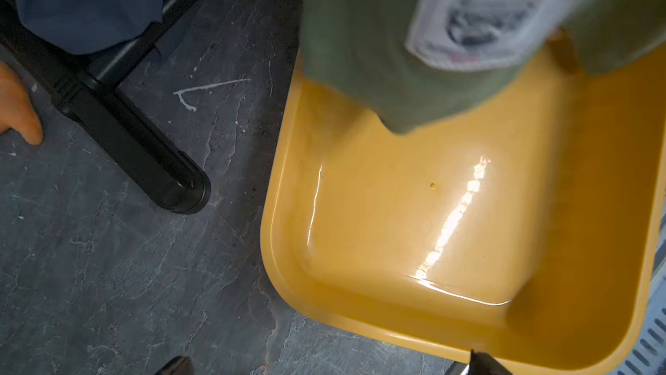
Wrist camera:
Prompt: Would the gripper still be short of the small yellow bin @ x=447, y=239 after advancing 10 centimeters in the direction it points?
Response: Yes.

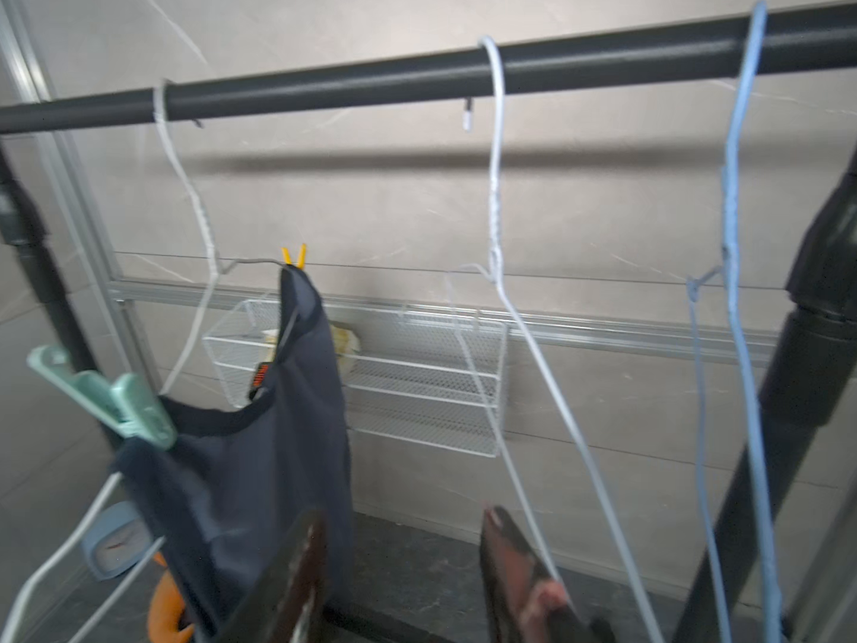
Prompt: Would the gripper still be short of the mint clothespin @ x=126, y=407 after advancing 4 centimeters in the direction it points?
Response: Yes.

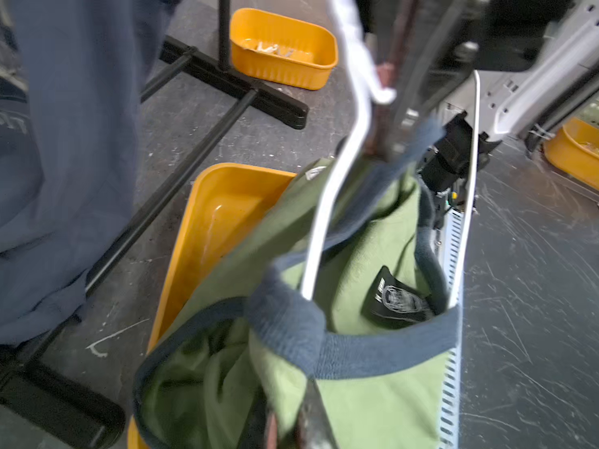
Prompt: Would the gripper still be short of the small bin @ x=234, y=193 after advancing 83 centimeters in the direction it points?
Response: No.

